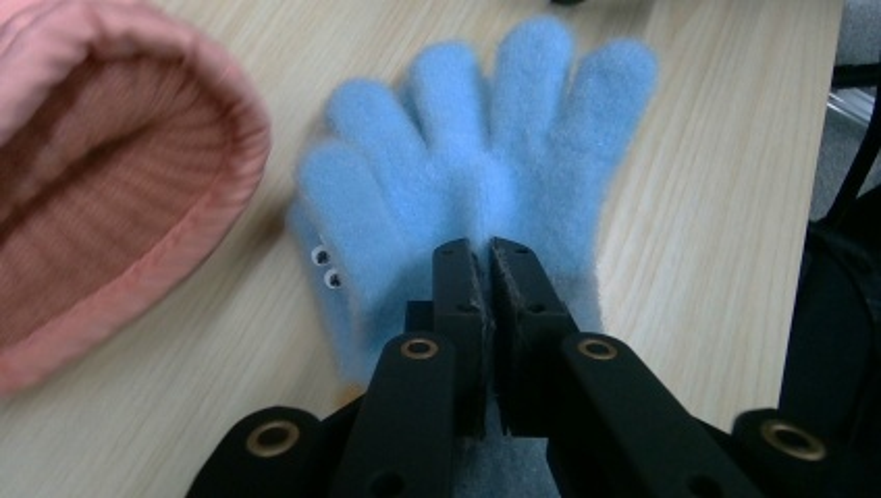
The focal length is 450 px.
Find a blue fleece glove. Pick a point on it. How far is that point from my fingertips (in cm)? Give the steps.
Where the fingertips would meet: pixel (479, 279), depth: about 11.4 cm
Blue fleece glove: pixel (451, 162), depth: about 12.1 cm
Ahead = object depth - fingertip depth = 12.1 - 11.4 = 0.7 cm
Right of the fingertips: about -0.7 cm
Down from the fingertips: about -3.1 cm
Straight-line distance = sqrt(ahead^2 + right^2 + down^2) = sqrt(0.7^2 + (-0.7)^2 + (-3.1)^2) = 3.3 cm
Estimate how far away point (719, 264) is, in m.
0.146
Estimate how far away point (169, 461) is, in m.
0.105
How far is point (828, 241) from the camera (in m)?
0.267
